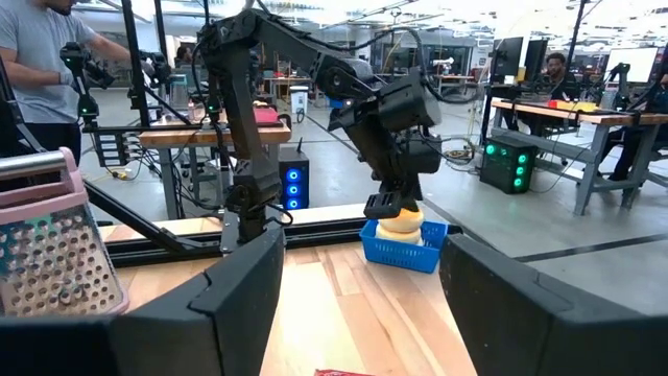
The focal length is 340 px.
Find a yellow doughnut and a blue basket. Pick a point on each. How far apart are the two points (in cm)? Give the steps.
Yellow doughnut: at (409, 219), depth ≈ 61.1 cm
Blue basket: at (409, 256), depth ≈ 61.0 cm
Gap across the image ≈ 6.6 cm
Depth gap = 61.1 − 61.0 = 0.1 cm
Total distance = √(gap across the image² + depth gap²) = √(6.6² + 0.1²) = 6.6 cm
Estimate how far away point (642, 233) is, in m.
2.589
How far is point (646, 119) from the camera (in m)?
2.651
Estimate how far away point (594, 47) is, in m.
3.701
